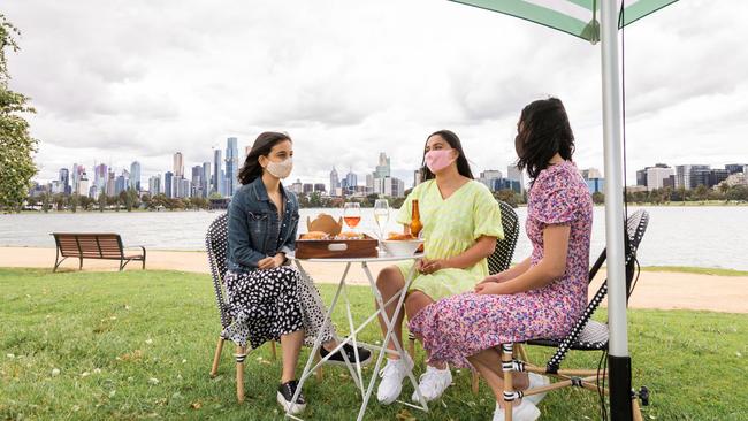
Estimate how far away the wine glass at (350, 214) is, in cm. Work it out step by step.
Edges: (352, 202), (352, 230)
True size ≈ 17.7 cm
Size in the image = 230 - 202 = 28 px
Focal length ≈ 510 px
Distance from the camera = focal length × true size / size in the image = 510 × 17.7 / 28 = 322.4 cm
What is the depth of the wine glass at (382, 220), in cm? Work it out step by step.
Edges: (381, 198), (381, 238)
True size ≈ 25.1 cm
Size in the image = 238 - 198 = 40 px
Distance from the camera = focal length × true size / size in the image = 510 × 25.1 / 40 = 320.0 cm
